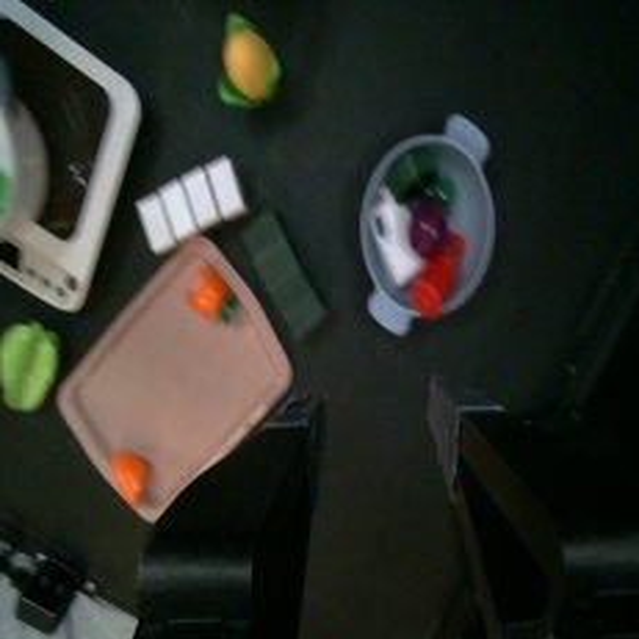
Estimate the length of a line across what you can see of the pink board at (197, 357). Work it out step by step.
Physical size ≈ 22.1 cm
Edge pixels: (95, 460), (255, 300)
Size in pixels = √((255 - 95)² + (460 - 300)²) = 226 px
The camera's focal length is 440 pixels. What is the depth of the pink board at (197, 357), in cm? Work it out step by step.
Depth = focal length · physical size / size in pixels = 440 · 22.1 / 226 = 43.0 cm
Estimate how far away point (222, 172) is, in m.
0.395
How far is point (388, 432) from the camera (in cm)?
47.7
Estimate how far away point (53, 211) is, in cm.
40.2
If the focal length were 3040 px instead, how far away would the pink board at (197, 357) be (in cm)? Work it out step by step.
Depth = focal length · physical size / size in pixels = 3040 · 22.1 / 226 = 297.3 cm
